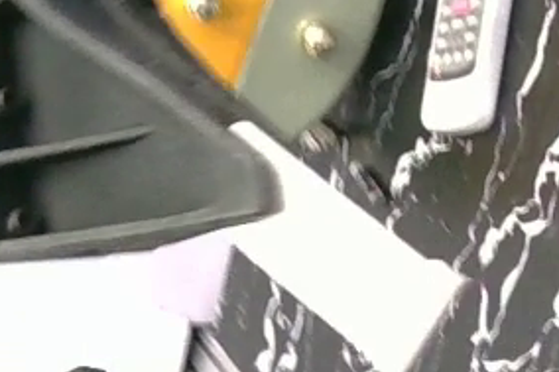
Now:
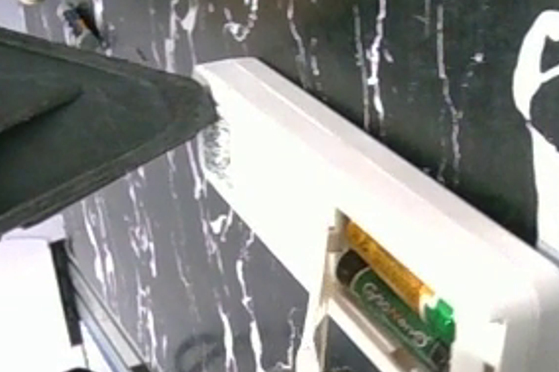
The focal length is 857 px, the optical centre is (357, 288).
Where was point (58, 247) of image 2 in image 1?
[197, 329]
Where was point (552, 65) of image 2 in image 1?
out of view
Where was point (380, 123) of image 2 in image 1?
out of view
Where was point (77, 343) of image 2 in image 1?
out of view
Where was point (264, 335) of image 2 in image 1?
out of view
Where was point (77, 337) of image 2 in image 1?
out of view
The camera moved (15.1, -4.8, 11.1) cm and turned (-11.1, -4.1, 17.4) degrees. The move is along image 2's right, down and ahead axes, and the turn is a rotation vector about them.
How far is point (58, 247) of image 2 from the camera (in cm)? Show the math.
Match in image 1: (197, 329)
Lens distortion: small
With the camera's turn undone = (197, 329) rotated by (11.1, 4.1, -17.4) degrees = (253, 202)
Parallax in x = 253 - 58 = 195 px
Pixels from centre = 253 - 357 = -104 px
Depth = (focal length × move right - pixels from centre × move ahead) / parallax = (857 × 15.1 - (-104) × 11.1) / 195 = (12940.7 - (-1154.4)) / 195 = 14095.1 / 195 = 72.3 cm
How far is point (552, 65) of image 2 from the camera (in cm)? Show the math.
Match in image 1: out of view, so can't triangulate
Depth ≈ 14.3 cm
